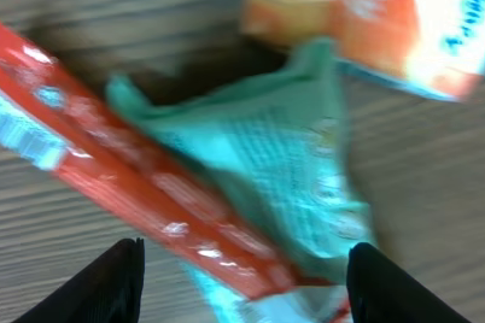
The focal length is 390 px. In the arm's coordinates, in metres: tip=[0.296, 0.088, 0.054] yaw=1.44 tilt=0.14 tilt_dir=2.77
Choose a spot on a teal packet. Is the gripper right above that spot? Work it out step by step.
Teal packet: pixel (256, 135)
Going straight down, the gripper lands at: (245, 195)
Gap right in the picture ≈ 0.003 m
Gap up in the picture ≈ 0.021 m
Picture right, in the arm's axes = (cos(yaw), sin(yaw)) = (cos(1.44), sin(1.44)) = (0.130, 0.991)
Picture up, in the arm's axes = (-sin(yaw), cos(yaw)) = (-0.991, 0.130)
Move = gap right × picture right + gap up × picture up = 0.003 × (0.130, 0.991) + 0.021 × (-0.991, 0.130) = (-0.020, 0.006) m
New position = tip + move = (0.296, 0.088) + (-0.020, 0.006) = (0.276, 0.094) m
Length of the move = √((-0.020)² + 0.006²) = 0.021 m
Lined up (within 0.02 m)? 0.021 ≥ 0.02, so no
